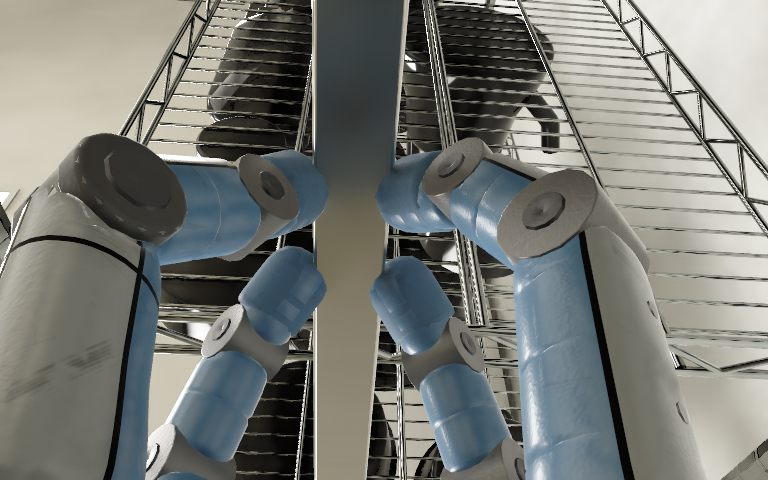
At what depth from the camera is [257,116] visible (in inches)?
18.43

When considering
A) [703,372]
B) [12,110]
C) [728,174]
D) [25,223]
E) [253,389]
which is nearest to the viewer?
[25,223]

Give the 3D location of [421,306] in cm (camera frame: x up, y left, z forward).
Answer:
(-1.4, -0.8, 12.4)

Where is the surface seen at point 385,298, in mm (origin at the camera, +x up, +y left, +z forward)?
(-13, 0, 126)

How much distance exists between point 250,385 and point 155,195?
0.058 meters

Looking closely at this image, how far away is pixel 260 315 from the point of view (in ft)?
0.397

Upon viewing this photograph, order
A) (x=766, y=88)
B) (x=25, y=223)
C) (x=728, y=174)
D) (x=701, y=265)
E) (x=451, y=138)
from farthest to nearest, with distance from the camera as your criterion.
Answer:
(x=701, y=265), (x=766, y=88), (x=728, y=174), (x=451, y=138), (x=25, y=223)

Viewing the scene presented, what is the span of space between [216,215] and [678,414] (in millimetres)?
62

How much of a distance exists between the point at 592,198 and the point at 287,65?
50.4cm

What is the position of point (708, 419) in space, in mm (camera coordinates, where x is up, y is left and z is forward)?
(-208, -376, 664)

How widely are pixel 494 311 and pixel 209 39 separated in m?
1.830

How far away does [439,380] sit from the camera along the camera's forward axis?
4.70 inches

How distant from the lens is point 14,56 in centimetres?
232.8

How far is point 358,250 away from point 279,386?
24.43 inches

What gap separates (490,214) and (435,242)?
0.327 meters

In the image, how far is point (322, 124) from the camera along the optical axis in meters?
0.106

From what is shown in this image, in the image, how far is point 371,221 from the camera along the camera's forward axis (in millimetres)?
119

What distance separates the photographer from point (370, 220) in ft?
0.390

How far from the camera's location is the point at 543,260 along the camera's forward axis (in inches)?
2.67

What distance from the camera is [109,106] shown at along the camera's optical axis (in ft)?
6.968

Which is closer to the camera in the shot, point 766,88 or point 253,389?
point 253,389

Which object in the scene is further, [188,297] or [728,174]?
[728,174]
